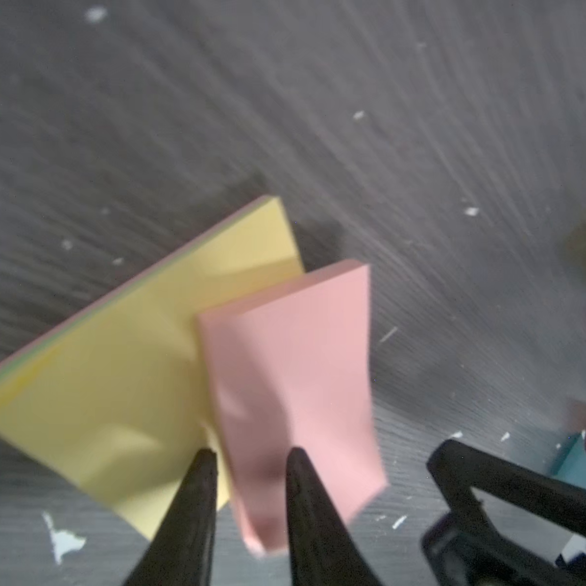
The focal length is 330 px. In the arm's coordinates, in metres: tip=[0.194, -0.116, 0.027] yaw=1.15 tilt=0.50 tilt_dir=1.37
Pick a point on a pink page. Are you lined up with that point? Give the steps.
Pink page: at (283, 341)
Where the gripper would land: (245, 469)
Offset right in the picture ~ 0.009 m
Offset up in the picture ~ 0.039 m
Picture right, in the arm's axes = (cos(yaw), sin(yaw)) = (cos(1.15), sin(1.15)) = (0.408, 0.913)
Picture up, in the arm's axes = (-sin(yaw), cos(yaw)) = (-0.913, 0.408)
Move = offset right * picture right + offset up * picture up = 0.009 * (0.408, 0.913) + 0.039 * (-0.913, 0.408) = (-0.032, 0.024) m
Target = tip + move = (0.194, -0.116) + (-0.032, 0.024) = (0.162, -0.092) m
Distance to move = sqrt((-0.032)**2 + 0.024**2) = 0.040 m
Lined up (within 0.02 m)? 0.040 >= 0.02, so no
